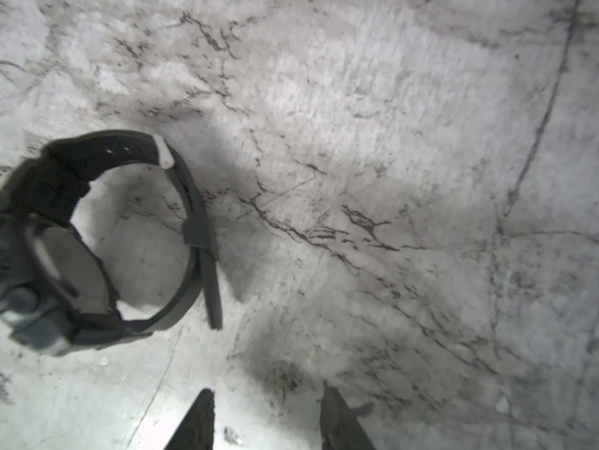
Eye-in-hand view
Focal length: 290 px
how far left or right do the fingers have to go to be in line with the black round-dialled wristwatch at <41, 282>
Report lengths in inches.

Left: 2.6 inches

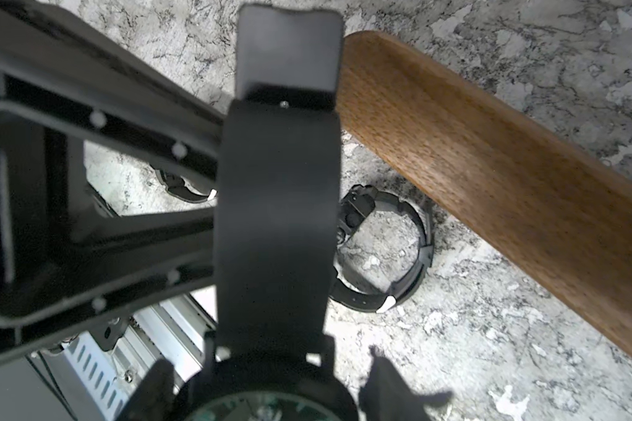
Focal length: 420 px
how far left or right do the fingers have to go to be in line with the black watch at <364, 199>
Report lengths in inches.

Right: 2.1 inches

